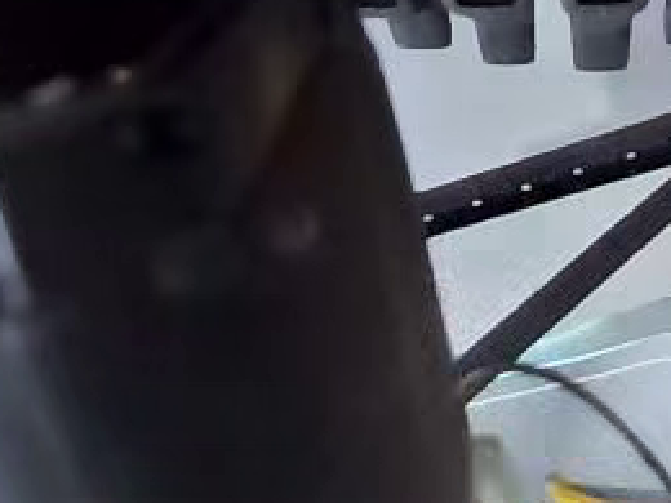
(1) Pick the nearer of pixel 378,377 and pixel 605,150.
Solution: Pixel 378,377
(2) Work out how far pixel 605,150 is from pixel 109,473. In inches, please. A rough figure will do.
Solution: 28 in
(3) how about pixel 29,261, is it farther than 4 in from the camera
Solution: No
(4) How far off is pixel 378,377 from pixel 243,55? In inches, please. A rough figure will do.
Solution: 1 in
